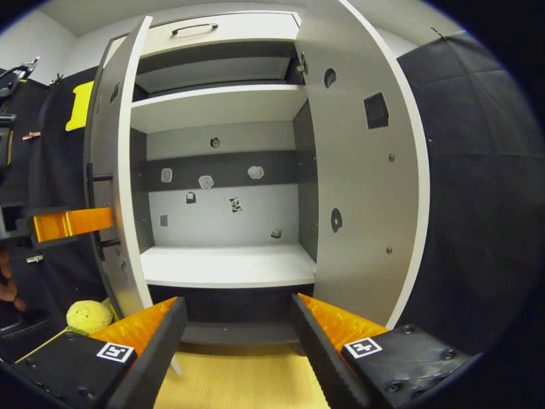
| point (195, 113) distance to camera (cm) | 49.6 |
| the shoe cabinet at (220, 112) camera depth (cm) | 52.1 |
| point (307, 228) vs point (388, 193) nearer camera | point (388, 193) |
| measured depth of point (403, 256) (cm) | 16.4 |
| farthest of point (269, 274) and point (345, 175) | point (269, 274) |
